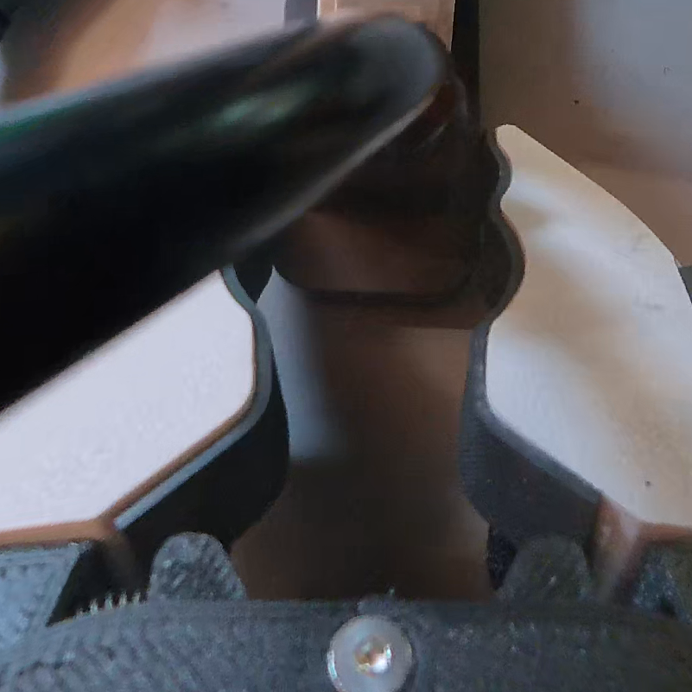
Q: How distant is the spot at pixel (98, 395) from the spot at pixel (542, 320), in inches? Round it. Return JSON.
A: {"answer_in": 2}
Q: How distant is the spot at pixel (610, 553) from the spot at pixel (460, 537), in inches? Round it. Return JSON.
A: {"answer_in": 3}
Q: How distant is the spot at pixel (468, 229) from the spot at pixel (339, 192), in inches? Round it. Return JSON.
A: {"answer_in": 1}
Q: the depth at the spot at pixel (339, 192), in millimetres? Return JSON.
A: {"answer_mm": 110}
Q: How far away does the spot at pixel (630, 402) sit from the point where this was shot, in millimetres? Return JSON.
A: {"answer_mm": 76}
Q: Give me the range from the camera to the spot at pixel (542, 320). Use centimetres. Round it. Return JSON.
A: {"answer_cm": 8}
